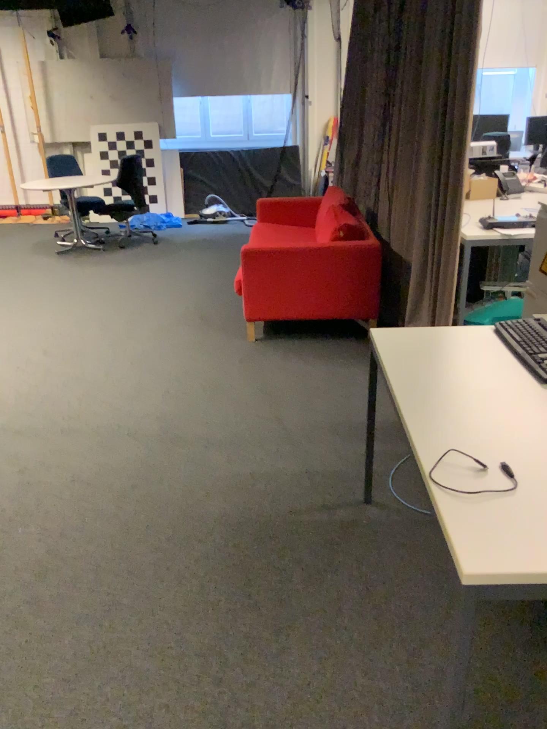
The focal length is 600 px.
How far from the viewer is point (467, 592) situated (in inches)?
41.9

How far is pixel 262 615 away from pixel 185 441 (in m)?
1.12

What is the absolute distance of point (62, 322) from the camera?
4449mm

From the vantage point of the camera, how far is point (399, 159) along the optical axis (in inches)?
148

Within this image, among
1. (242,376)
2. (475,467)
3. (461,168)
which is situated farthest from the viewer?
(242,376)

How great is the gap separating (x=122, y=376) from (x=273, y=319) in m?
1.06

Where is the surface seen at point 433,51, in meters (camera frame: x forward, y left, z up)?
(3.35, -0.89, 1.70)

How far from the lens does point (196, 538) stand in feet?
7.24

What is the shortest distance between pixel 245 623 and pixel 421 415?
87cm

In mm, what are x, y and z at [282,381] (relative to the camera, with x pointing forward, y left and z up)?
(3406, -55, -142)

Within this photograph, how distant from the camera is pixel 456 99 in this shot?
2826mm

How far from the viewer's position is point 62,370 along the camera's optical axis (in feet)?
11.9

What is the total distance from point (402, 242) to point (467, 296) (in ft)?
2.14

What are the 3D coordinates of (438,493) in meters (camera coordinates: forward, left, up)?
(1.23, -0.34, -0.28)

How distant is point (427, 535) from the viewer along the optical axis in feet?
7.19

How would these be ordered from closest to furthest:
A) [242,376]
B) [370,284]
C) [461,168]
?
[461,168] < [242,376] < [370,284]

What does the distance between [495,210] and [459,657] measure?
3292mm

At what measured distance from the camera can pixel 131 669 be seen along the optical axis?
1.70m

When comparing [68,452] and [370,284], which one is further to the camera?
[370,284]

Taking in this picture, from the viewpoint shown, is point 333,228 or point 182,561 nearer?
point 182,561

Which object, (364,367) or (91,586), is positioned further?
(364,367)

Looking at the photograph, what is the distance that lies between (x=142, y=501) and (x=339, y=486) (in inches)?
31.4

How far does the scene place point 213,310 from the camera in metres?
4.66
